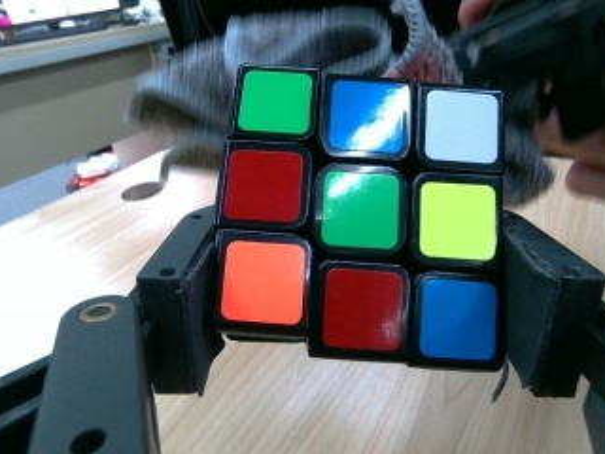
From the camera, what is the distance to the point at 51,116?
4.843 ft

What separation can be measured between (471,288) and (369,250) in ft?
0.073

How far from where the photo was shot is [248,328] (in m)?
0.084

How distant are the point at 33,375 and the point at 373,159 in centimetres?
7.5

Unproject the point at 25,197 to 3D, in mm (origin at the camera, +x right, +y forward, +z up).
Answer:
(-1337, 1981, 142)

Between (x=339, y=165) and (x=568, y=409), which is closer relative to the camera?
(x=339, y=165)

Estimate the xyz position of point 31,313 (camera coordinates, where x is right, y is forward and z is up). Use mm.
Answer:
(-205, 310, -65)

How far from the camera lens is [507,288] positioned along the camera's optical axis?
3.31 inches

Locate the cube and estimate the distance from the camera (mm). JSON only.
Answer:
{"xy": [360, 214], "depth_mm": 88}

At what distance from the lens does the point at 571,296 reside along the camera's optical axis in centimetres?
6.9

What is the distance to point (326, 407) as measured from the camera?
0.219 metres

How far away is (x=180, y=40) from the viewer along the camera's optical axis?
1475 millimetres

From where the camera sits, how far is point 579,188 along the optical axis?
0.187 m

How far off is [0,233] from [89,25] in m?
1.775

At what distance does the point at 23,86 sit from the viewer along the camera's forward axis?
1382mm

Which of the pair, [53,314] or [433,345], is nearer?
[433,345]

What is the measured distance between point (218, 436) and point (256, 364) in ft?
0.155

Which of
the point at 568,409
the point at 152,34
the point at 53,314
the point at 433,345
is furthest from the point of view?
the point at 152,34
